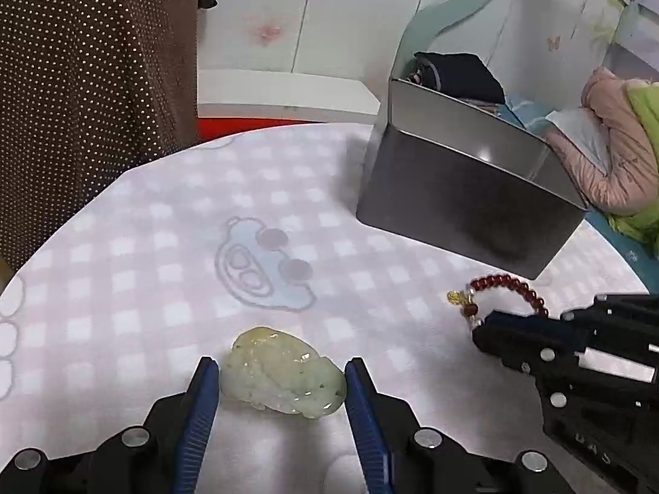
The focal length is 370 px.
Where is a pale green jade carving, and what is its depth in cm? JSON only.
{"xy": [285, 381], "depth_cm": 11.7}
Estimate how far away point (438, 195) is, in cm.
19.6
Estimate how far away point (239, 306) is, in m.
0.175
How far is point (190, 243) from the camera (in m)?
0.196
